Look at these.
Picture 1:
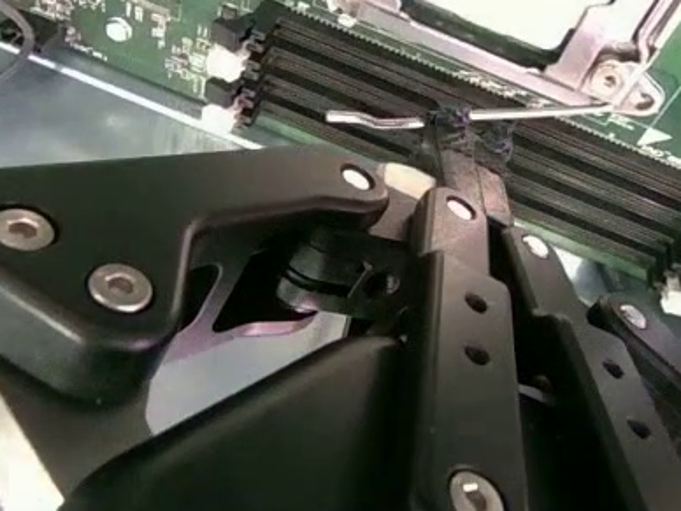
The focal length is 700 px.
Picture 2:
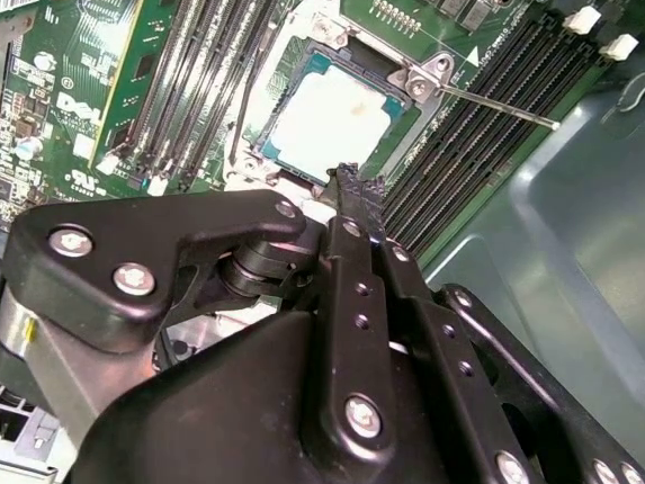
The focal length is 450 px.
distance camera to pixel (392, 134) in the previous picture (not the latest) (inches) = 8.1
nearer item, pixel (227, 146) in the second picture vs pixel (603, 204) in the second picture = pixel (603, 204) in the second picture
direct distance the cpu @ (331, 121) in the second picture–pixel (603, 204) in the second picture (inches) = 4.4
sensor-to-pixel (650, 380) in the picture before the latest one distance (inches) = 4.2
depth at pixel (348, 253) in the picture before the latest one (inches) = 4.3
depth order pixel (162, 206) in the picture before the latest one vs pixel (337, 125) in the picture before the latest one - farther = pixel (337, 125) in the picture before the latest one
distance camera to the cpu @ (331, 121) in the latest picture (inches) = 7.6
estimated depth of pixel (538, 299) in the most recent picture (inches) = 7.0
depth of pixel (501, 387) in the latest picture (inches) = 4.1
